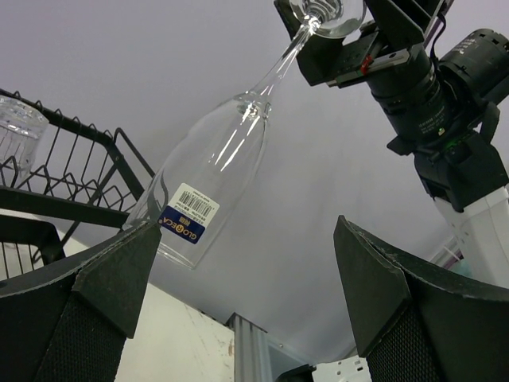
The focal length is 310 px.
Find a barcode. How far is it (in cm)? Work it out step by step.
Pixel: (195, 203)
Endpoints: (181, 194), (208, 212)
Size in the image = √((208 - 181)² + (212 - 194)²) = 32 px
True size ≈ 1.8 cm
Depth = focal length × true size / size in the image = 310 × 1.8 / 32 = 17.4 cm
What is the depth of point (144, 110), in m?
0.592
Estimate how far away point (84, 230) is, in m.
0.637
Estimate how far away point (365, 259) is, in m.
0.108
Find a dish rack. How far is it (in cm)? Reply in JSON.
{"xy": [82, 181], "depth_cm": 60.7}
